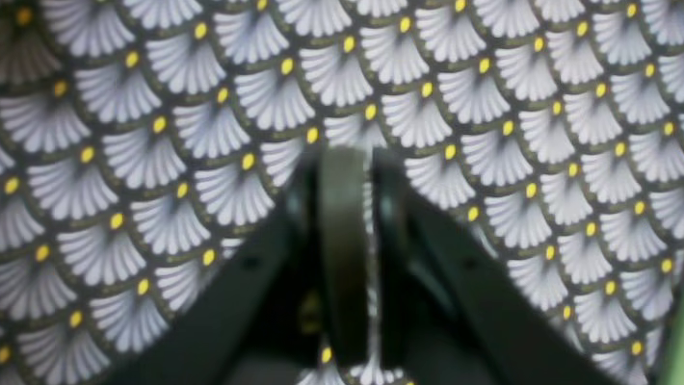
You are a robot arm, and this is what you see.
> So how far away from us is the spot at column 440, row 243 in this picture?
The camera sees the spot at column 440, row 243 at a depth of 8.6cm.
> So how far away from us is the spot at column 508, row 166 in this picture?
The camera sees the spot at column 508, row 166 at a depth of 22.7cm.
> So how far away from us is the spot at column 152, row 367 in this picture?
The camera sees the spot at column 152, row 367 at a depth of 6.3cm.
